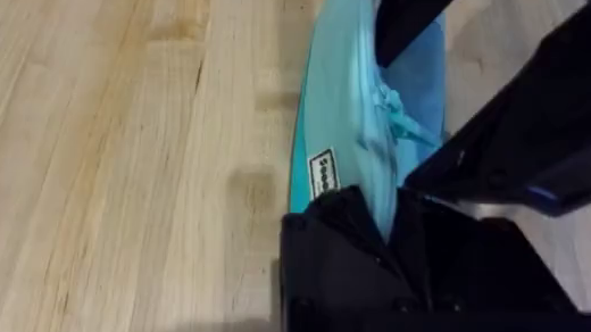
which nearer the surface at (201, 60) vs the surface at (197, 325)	the surface at (197, 325)
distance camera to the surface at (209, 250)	0.253 metres
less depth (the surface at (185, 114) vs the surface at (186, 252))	the surface at (186, 252)
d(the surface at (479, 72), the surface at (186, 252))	0.246 metres
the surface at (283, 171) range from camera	0.277 metres
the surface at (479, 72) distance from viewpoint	0.316 metres
